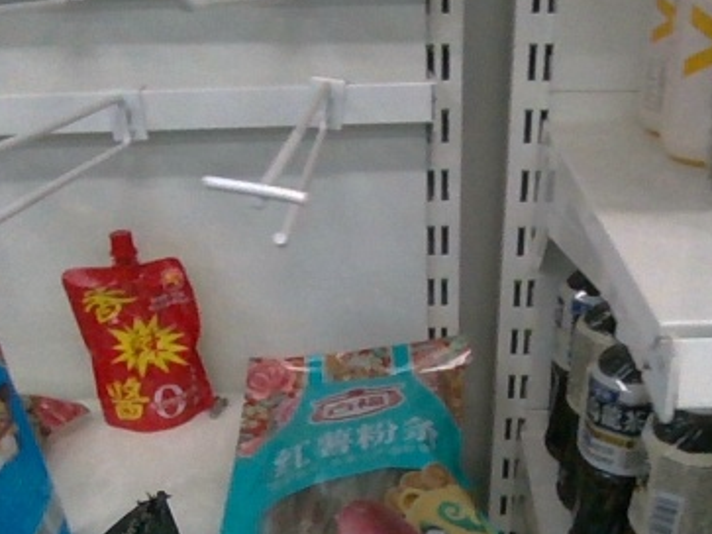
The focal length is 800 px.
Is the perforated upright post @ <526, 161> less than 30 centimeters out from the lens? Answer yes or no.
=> no
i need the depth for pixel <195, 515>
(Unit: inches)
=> around 22.8 inches
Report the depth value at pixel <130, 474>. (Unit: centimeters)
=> around 62.9 centimeters
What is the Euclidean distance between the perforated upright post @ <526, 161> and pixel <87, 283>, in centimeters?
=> around 36.1 centimeters
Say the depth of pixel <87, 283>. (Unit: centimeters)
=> around 63.3 centimeters
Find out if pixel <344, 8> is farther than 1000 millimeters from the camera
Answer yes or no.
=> no
